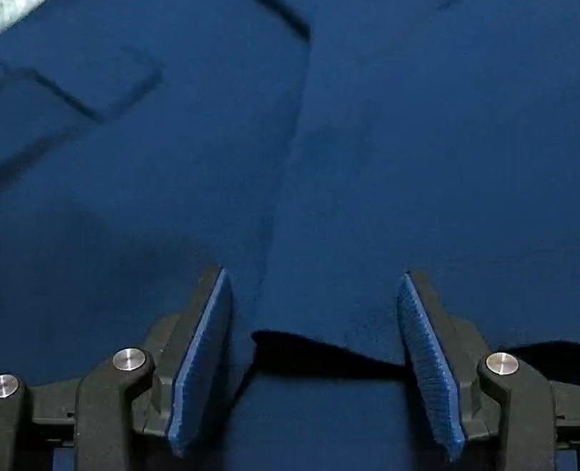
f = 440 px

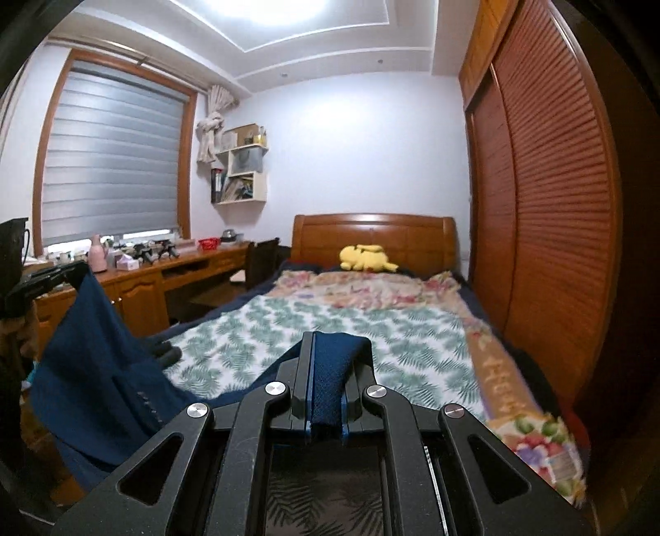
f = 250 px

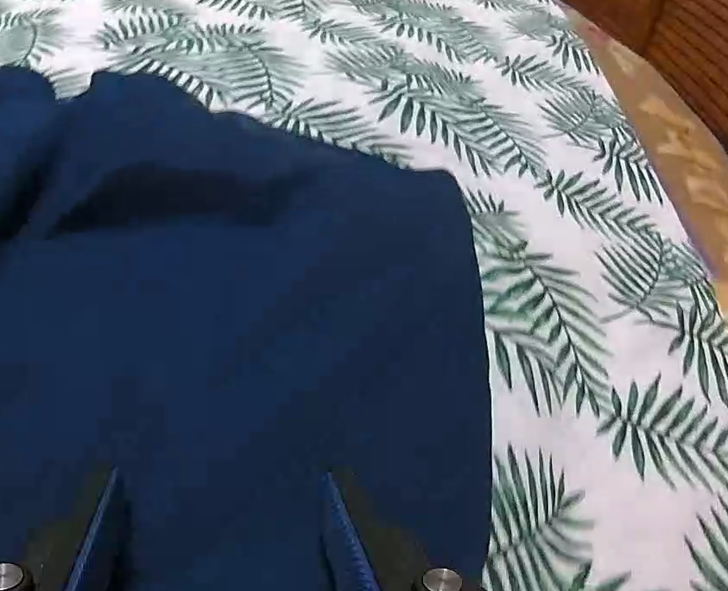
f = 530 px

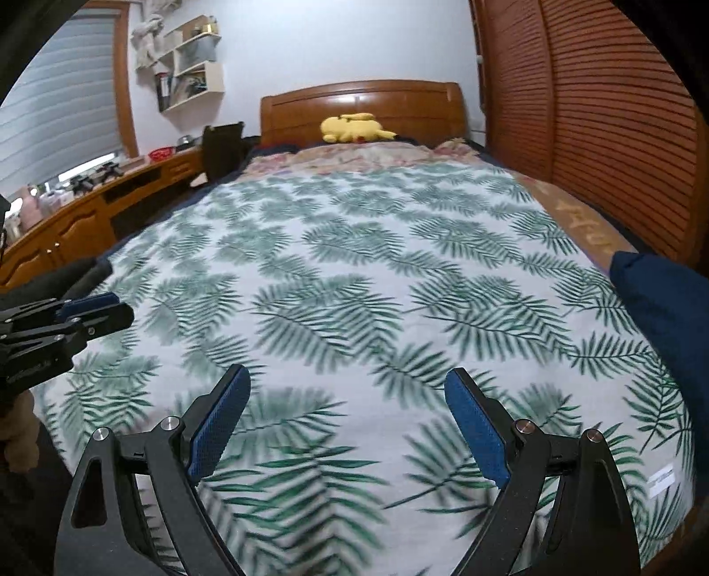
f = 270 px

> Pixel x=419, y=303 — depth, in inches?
12.2 inches
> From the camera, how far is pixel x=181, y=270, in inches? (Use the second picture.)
66.8 inches
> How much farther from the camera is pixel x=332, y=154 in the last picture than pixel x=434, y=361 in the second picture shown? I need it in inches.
26.2 inches
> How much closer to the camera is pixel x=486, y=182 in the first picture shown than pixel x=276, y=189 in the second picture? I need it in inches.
89.2 inches
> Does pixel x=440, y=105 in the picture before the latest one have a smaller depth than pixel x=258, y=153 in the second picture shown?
yes
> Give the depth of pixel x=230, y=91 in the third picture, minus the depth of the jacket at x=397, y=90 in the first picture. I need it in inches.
6.5 inches
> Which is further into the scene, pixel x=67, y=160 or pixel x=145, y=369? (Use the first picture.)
pixel x=67, y=160
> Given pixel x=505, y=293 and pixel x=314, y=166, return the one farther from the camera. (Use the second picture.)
pixel x=314, y=166
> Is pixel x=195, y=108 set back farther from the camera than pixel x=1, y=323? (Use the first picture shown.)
yes
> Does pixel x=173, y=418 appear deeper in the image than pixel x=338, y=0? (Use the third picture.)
no
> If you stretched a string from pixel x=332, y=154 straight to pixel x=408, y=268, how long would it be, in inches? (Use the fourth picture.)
51.3 inches
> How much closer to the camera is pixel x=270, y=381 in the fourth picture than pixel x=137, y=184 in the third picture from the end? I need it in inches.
52.8 inches
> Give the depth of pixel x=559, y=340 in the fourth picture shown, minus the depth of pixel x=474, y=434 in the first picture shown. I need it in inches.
6.6 inches
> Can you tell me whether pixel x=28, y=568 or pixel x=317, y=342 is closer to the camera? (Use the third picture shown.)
pixel x=28, y=568
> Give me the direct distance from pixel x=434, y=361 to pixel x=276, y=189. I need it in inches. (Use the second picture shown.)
86.1 inches
